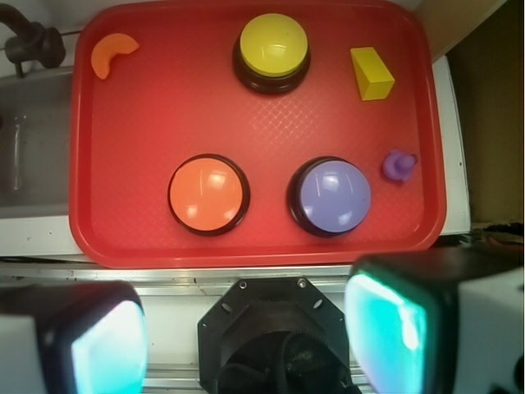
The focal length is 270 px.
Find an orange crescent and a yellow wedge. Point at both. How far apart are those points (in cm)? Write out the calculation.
Orange crescent: at (111, 53), depth ≈ 30.7 cm
Yellow wedge: at (372, 73), depth ≈ 29.1 cm
Difference in the image plane ≈ 30.2 cm
Depth difference = 30.7 - 29.1 = 1.6 cm
Distance = sqrt(difference in the image plane^2 + depth difference^2) = sqrt(30.2^2 + 1.6^2) = 30.2 cm
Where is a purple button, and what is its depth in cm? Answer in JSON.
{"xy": [330, 197], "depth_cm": 26.5}
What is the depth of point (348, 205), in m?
0.265
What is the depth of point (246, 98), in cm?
31.0
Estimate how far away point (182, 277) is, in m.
0.296
